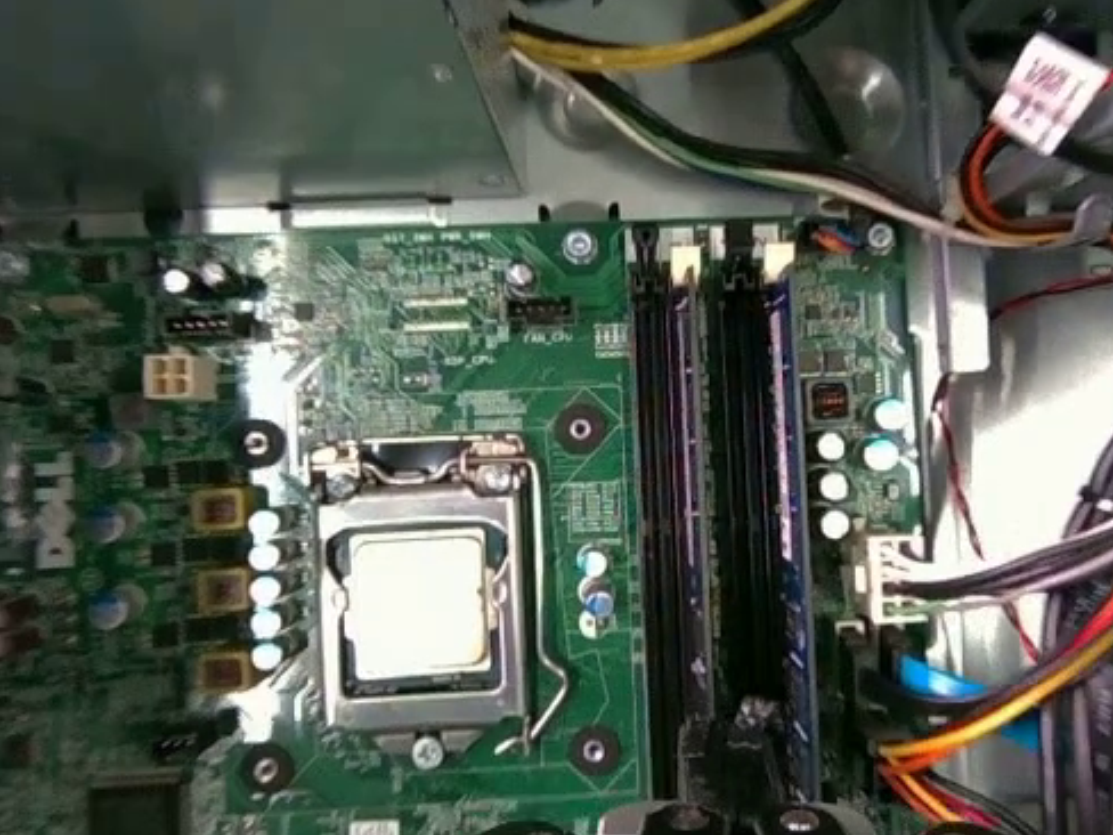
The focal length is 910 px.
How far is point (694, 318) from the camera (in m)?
0.21
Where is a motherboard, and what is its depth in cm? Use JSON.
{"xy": [366, 546], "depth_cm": 20.5}
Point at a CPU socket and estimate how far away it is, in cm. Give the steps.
Pixel: (423, 541)
Opposite edges: (414, 440), (431, 729)
Size in the image = √((431 - 414)² + (729 - 440)²) = 289 px
Actual size ≈ 6.6 cm
Depth = focal length × actual size / size in the image = 910 × 6.6 / 289 = 20.8 cm
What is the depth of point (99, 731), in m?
0.20
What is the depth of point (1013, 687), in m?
0.17
